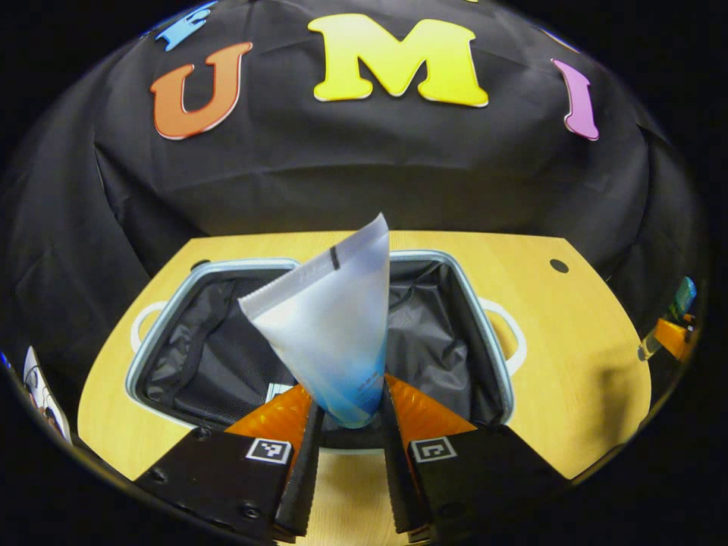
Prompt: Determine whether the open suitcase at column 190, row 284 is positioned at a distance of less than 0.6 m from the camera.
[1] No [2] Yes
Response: 2

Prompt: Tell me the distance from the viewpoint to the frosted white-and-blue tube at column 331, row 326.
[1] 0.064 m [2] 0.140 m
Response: 1

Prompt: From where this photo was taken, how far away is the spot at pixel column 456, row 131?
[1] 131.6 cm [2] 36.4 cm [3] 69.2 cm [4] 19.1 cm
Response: 2

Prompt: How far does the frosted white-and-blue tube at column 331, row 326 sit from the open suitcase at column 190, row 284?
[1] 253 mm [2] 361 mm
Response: 2

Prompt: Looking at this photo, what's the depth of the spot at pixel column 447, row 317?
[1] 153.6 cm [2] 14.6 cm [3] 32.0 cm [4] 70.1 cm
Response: 3

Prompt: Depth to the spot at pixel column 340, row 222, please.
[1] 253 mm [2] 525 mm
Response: 2

